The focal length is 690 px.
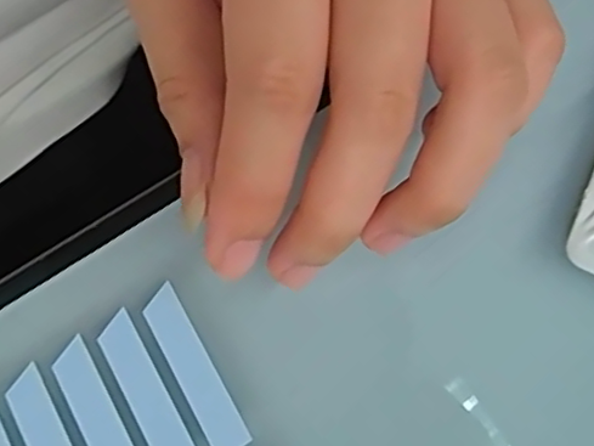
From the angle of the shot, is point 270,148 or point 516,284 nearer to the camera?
point 270,148

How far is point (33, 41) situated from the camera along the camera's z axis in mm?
262

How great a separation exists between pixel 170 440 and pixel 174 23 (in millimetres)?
94

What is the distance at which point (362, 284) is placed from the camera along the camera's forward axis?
0.584ft

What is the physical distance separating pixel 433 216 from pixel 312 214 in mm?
25

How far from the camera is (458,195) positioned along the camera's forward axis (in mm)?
140

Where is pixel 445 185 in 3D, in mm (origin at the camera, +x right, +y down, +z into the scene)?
(30, -8, 139)

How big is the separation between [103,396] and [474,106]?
0.358 ft

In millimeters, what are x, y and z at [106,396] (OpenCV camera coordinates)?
(-43, 40, 173)

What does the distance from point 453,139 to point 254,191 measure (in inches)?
1.65

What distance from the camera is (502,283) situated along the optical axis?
0.554 feet

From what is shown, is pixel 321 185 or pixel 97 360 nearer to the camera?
pixel 321 185

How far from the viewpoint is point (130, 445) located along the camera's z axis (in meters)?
0.169

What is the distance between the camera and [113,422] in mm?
171

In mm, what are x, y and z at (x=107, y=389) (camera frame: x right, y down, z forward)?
(-43, 38, 174)

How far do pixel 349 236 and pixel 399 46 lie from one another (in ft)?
0.138

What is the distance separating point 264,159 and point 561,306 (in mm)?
82

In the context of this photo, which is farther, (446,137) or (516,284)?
(516,284)

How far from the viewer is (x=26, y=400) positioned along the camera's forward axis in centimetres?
17.6

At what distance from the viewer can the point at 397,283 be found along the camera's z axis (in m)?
0.176

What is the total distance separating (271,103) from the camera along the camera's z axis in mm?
134
